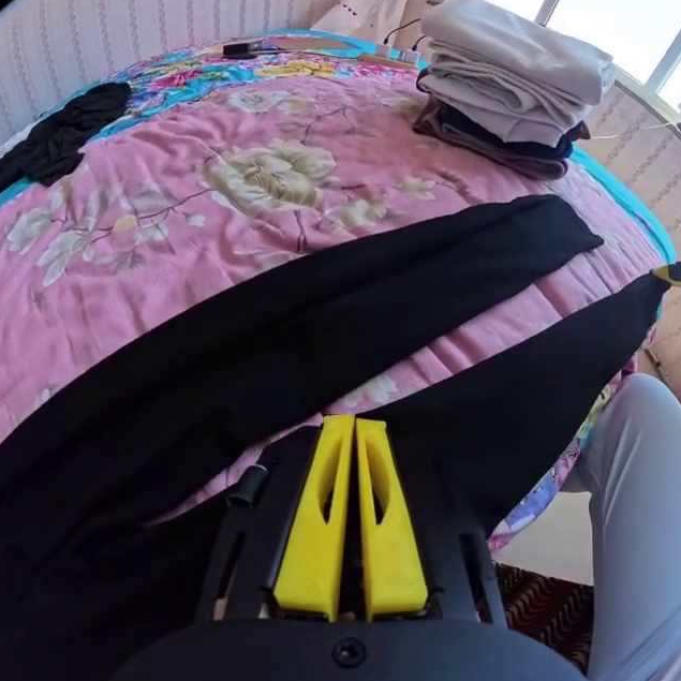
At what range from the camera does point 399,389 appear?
0.858 ft

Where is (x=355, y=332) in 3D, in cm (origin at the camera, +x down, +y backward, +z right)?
(-0.7, -27.3, 1.3)

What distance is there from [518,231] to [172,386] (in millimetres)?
463

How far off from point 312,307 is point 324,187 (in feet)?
0.728

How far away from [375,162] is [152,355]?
1.381 feet

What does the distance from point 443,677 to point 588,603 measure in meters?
0.554

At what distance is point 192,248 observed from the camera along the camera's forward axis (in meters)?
0.341

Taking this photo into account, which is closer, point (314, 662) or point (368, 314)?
point (314, 662)

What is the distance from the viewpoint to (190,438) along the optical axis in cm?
21.1

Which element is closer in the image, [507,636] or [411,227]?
[507,636]

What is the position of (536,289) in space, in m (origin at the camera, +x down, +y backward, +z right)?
(-0.080, -0.348, 0.251)

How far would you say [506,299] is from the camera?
12.83 inches

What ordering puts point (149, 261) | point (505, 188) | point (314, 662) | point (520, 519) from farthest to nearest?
point (505, 188)
point (149, 261)
point (520, 519)
point (314, 662)

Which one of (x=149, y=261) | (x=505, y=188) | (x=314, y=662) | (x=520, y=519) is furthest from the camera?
(x=505, y=188)

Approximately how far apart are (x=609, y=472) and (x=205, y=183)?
2.415 feet

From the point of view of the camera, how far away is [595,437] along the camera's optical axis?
36.3 centimetres

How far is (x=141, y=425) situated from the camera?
0.208 m

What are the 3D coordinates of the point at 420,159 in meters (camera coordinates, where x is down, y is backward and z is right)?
(-0.321, -0.478, 0.130)

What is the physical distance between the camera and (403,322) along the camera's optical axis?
0.284 meters

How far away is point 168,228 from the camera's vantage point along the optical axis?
35.4cm

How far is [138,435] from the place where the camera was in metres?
0.203

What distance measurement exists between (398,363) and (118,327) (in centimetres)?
28.8
